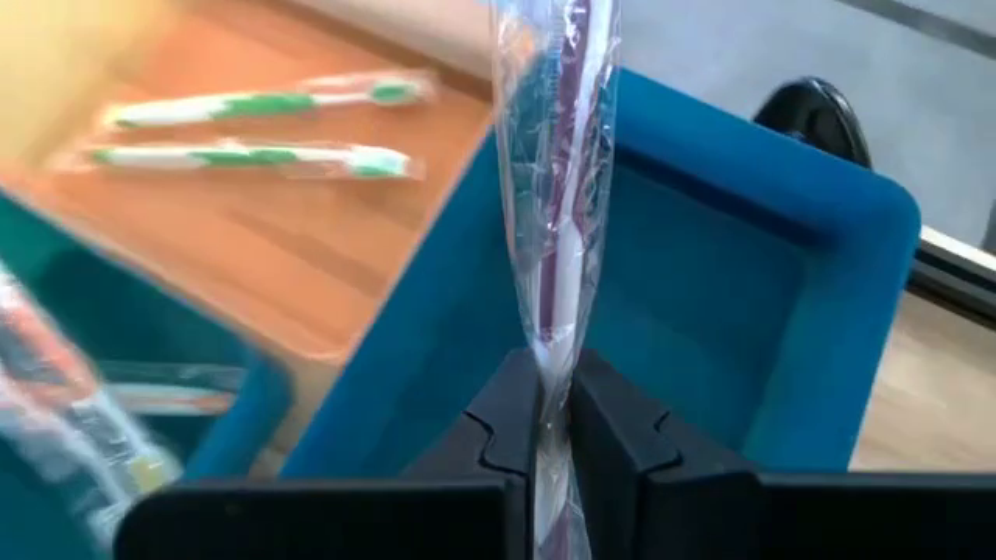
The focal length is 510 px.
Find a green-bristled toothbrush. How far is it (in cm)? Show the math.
Position in the image: (385, 87)
Edges: (104, 114), (433, 85)
Apparent span = √((433 − 104)² + (114 − 85)²) = 330 px
Physical span ≈ 20.0 cm
Distance = focal length × physical span / apparent span = 510 × 20.0 / 330 = 30.9 cm
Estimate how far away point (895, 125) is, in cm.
128.2
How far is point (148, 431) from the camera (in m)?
0.231
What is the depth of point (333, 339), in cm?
26.2
